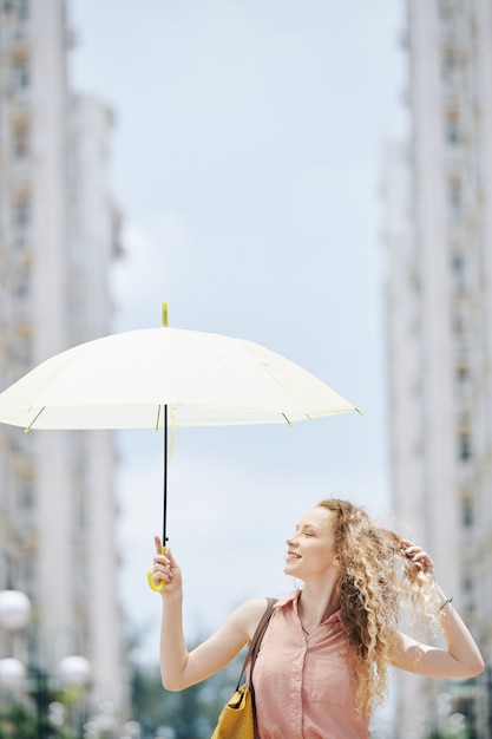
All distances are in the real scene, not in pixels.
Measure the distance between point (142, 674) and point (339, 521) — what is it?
76.2m

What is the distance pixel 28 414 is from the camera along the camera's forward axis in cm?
514

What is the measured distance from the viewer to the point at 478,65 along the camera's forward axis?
167 feet

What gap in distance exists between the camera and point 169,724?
77.9 m

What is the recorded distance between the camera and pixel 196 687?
77688 millimetres

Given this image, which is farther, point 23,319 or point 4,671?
point 23,319

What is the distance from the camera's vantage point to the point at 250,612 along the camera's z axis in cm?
458

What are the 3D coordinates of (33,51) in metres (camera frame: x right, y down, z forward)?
(-7.51, -11.24, 54.38)

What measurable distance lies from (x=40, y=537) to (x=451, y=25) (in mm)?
24854

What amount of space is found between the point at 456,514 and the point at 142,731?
1060 inches

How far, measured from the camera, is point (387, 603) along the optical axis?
4.63 metres

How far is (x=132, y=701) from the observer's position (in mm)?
78812

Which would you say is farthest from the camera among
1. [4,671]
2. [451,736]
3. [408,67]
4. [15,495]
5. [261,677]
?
[408,67]

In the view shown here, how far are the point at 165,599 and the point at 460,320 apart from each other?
53.1 metres

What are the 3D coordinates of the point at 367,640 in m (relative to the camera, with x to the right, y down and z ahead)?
(0.35, 0.79, 4.48)

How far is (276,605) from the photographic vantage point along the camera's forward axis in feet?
15.2

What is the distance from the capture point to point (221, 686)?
259ft

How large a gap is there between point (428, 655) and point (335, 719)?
386mm

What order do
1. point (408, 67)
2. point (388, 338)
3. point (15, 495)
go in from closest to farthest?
point (15, 495) → point (408, 67) → point (388, 338)

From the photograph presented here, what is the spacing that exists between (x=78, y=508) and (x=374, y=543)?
53867 millimetres

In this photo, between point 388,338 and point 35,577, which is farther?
point 388,338

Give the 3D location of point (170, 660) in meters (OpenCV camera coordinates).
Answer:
(-0.22, 0.86, 4.53)

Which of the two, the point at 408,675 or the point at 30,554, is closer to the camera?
the point at 30,554
